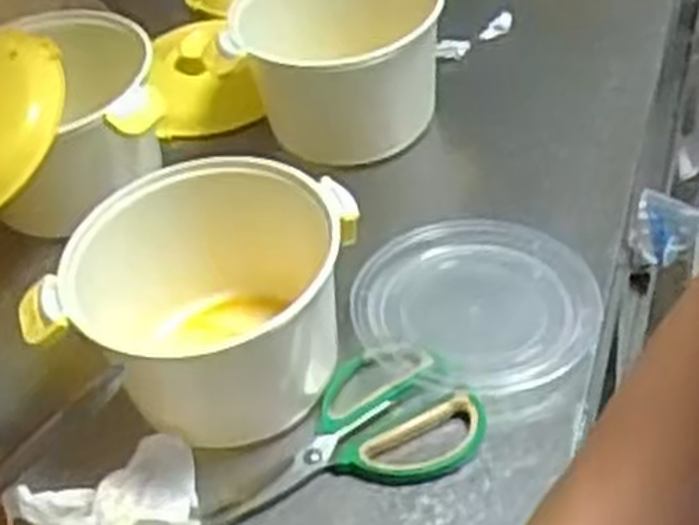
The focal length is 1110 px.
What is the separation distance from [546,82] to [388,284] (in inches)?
11.11

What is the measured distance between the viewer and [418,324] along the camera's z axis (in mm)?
763

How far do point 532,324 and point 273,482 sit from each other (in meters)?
0.205

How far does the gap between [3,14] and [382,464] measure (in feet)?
1.871

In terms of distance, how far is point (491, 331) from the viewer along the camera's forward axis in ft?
2.481

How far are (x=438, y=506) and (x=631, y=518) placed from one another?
30.3 centimetres

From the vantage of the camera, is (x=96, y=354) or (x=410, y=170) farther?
(x=410, y=170)

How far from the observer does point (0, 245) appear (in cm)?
89.8

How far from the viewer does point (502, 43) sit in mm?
1024

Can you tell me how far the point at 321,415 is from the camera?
727 millimetres

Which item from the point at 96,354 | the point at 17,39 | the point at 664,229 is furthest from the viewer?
the point at 664,229

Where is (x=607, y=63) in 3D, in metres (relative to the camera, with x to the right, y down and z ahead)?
(0.228, -0.175, 0.958)

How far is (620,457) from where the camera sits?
0.390m

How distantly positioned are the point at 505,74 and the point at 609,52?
0.313 ft

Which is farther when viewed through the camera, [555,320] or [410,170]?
[410,170]

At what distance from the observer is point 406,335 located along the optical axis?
75.5 cm

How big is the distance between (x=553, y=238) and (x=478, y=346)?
12.8 centimetres

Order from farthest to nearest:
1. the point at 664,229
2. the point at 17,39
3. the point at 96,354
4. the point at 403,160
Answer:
the point at 664,229
the point at 403,160
the point at 17,39
the point at 96,354

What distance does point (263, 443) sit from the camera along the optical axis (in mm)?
717

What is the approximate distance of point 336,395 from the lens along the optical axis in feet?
2.417

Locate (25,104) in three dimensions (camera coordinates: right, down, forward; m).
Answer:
(-0.245, -0.120, 0.840)

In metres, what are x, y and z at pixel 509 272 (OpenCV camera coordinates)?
(0.116, 0.007, 0.801)

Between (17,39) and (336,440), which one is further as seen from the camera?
(17,39)
